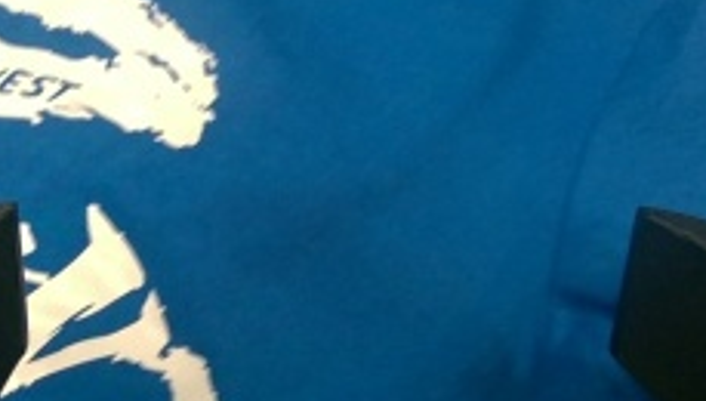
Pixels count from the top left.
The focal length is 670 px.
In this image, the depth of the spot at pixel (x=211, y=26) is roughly 15 centimetres.
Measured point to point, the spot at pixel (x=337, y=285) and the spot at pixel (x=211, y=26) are 7 centimetres apart.
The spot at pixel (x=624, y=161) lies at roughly 14 centimetres from the camera.
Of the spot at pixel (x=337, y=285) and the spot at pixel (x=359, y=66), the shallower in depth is the spot at pixel (x=337, y=285).
